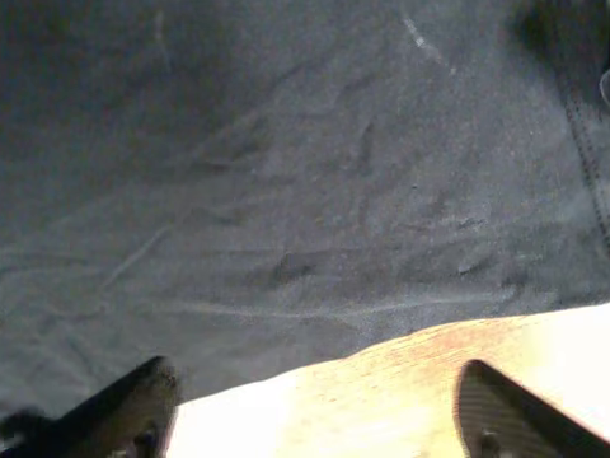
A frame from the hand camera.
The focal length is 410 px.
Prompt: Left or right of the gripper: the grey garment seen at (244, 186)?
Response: Left.

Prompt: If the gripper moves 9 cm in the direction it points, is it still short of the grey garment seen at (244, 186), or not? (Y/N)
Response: Y

